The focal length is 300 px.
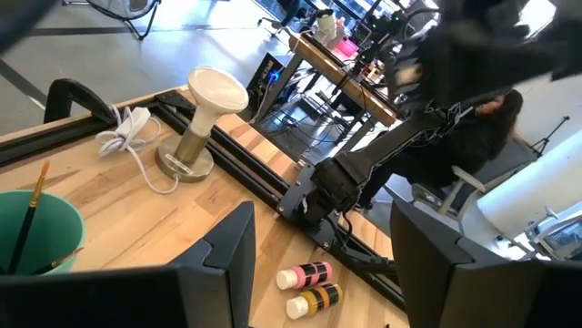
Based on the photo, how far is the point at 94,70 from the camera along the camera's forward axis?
180.7cm

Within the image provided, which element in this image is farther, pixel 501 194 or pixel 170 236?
pixel 501 194

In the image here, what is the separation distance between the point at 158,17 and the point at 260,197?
2918 millimetres

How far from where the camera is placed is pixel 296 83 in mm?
2718

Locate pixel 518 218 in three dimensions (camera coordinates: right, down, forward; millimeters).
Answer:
(2874, 652, 3708)

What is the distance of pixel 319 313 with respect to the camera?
0.463 meters

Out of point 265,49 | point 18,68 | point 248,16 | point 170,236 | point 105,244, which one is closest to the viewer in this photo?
point 105,244

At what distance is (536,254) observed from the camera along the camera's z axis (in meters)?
3.549

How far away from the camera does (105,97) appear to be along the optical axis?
170.9 centimetres

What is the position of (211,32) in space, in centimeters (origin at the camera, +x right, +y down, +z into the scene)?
(-89.6, -147.5, 321.8)

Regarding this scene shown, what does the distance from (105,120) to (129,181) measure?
11.2cm

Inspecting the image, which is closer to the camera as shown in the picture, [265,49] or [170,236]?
[170,236]

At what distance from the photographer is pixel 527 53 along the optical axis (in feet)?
0.574

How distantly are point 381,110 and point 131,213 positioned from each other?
1515 millimetres

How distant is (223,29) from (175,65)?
1.390m

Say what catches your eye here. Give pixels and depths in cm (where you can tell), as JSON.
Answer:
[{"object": "teal cup", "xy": [33, 231], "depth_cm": 24.3}, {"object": "coiled cord", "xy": [113, 141]}]

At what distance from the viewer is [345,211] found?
0.563 m

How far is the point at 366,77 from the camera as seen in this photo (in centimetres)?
183.7
